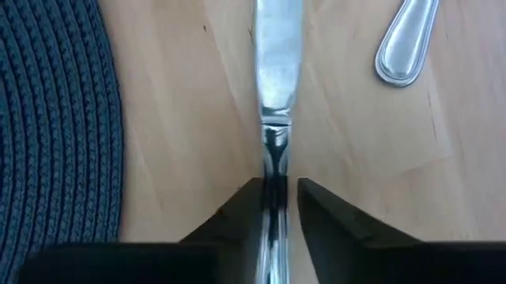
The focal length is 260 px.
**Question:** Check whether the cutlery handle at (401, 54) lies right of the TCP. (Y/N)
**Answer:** Y

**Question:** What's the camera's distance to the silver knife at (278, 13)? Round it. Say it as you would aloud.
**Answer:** Ten centimetres

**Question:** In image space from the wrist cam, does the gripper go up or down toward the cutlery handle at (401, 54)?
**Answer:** Up

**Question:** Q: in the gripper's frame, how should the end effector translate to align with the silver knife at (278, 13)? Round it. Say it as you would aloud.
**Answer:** Left: zero centimetres, then up: seven centimetres

